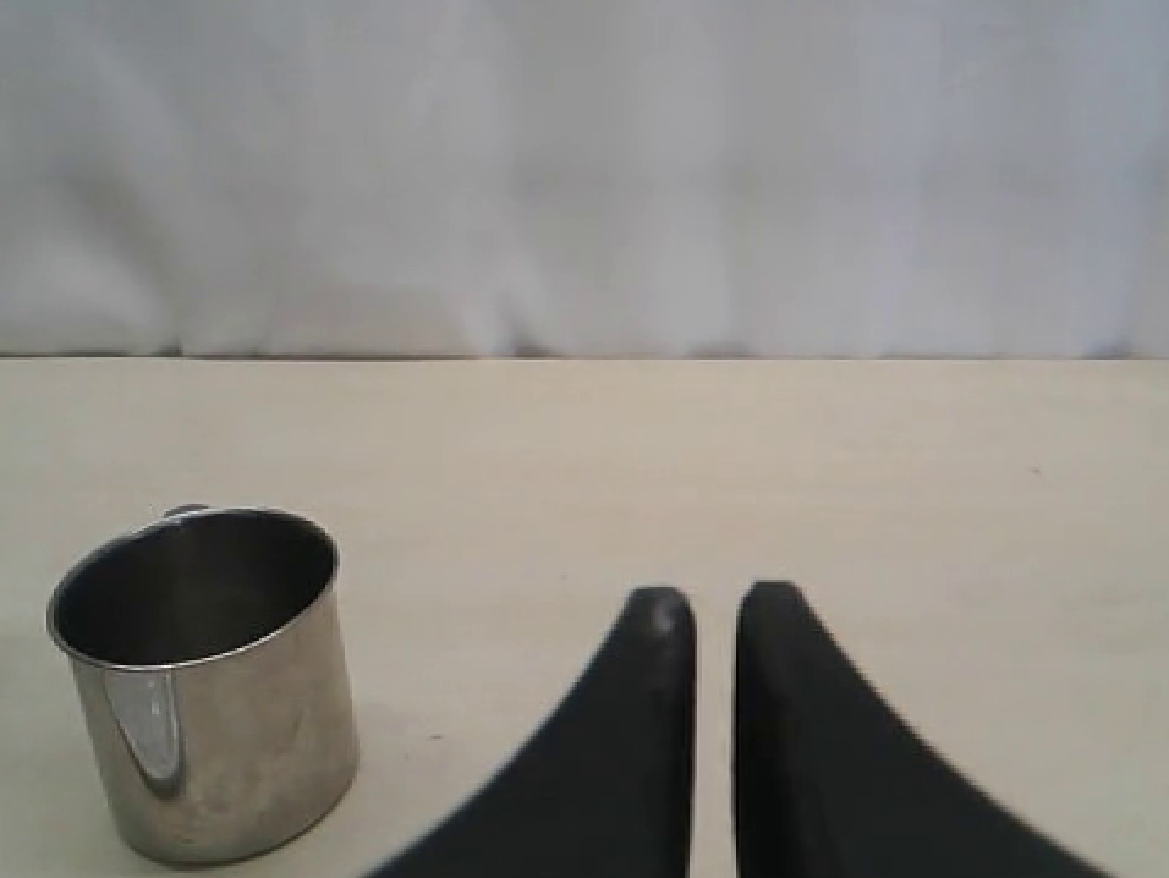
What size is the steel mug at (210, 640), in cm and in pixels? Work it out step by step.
Actual size ~ 11.1 cm
Endpoints: (169, 517), (278, 842)
Apparent size = sqrt((278 - 169)**2 + (842 - 517)**2) = 343 px
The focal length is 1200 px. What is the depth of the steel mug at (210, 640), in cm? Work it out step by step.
Depth = focal length * actual size / apparent size = 1200 * 11.1 / 343 = 38.8 cm
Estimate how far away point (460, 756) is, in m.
0.422
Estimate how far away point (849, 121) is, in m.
0.660
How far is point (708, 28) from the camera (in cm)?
63.6
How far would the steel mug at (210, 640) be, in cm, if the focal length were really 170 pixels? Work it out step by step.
Depth = focal length * actual size / apparent size = 170 * 11.1 / 343 = 5.5 cm
